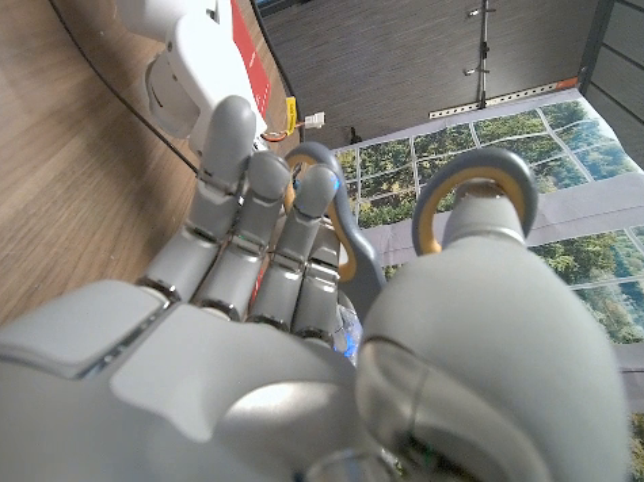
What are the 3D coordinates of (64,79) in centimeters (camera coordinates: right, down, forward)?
(-21.4, -12.4, 24.6)

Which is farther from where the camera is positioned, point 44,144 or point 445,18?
point 445,18

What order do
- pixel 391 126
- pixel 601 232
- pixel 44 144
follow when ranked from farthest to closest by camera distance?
pixel 391 126 → pixel 601 232 → pixel 44 144

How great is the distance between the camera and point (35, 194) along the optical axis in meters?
0.211

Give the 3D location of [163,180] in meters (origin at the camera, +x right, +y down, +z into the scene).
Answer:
(-0.181, -0.063, 0.339)

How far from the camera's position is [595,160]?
792 millimetres

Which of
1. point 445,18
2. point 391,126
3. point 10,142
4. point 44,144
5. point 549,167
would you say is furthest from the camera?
point 391,126

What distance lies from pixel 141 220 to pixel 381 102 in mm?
1996

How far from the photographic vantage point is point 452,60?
6.119 ft

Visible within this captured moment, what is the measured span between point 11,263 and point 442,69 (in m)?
2.181

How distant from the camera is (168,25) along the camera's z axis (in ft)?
0.833

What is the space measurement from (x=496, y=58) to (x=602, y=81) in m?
0.596

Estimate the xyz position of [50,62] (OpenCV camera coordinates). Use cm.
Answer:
(-21.7, -13.1, 23.7)

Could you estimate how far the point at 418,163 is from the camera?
40.92 inches

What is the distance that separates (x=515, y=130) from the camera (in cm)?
97.8

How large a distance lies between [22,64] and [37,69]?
10mm

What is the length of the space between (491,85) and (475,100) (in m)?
0.108

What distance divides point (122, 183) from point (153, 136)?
78 millimetres

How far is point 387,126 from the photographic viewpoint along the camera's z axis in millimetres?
2128

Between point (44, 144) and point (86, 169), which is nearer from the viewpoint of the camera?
point (44, 144)

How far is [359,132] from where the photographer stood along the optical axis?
7.077 ft

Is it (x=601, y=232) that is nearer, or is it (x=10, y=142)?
(x=10, y=142)

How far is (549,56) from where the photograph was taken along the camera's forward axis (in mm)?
1833
